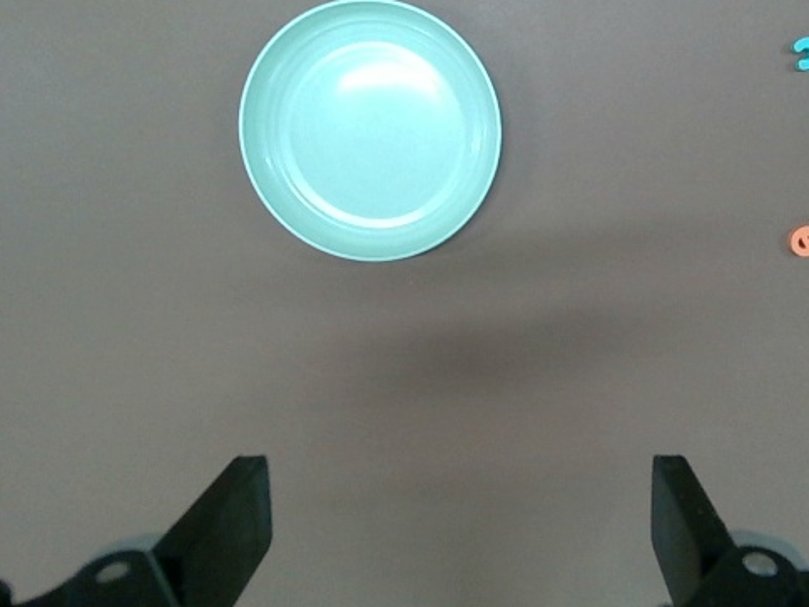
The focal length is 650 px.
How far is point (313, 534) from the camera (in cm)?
56.3
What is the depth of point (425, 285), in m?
0.53
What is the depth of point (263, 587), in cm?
56.9
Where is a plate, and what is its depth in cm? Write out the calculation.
Pixel: (370, 117)
Edge pixels: (239, 129), (500, 129)
Apparent span = 500 - 239 = 261 px
Actual span: about 19.5 cm
Distance = focal length * actual span / apparent span = 650 * 19.5 / 261 = 48.6 cm
